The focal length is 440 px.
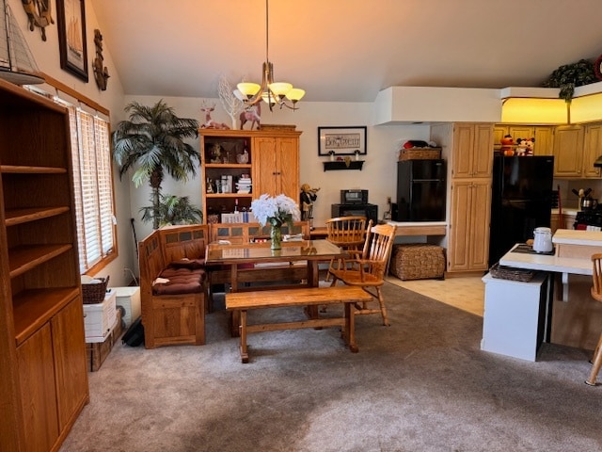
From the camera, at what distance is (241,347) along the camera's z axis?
3.33 metres

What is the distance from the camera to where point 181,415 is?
2547 millimetres

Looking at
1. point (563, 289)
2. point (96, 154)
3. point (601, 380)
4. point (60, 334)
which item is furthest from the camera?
point (96, 154)

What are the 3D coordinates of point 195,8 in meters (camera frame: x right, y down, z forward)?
(-1.06, -2.18, 4.39)

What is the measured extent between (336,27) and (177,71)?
1.92 m

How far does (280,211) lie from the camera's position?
385 centimetres

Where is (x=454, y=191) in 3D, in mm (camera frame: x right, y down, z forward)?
(2057, -459, 5836)

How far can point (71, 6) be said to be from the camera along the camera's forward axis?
3.57 m

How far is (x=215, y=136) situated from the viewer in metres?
5.33

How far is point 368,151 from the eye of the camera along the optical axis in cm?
629

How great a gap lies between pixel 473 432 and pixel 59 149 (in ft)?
9.03

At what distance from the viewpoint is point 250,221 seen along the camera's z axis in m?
5.54

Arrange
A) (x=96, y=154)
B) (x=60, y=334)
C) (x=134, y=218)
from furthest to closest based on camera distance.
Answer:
(x=134, y=218) → (x=96, y=154) → (x=60, y=334)

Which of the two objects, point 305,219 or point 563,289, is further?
point 305,219

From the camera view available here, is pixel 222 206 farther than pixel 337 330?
Yes

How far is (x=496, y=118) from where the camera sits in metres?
5.79

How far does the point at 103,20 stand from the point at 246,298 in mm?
3193

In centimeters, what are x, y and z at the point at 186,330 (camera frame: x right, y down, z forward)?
(-94, 85, 359)

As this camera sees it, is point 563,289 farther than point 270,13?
No

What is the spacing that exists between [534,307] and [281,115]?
4.03 metres

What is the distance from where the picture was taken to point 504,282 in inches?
132

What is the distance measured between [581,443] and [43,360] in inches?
109

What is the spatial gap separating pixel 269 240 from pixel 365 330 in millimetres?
1716
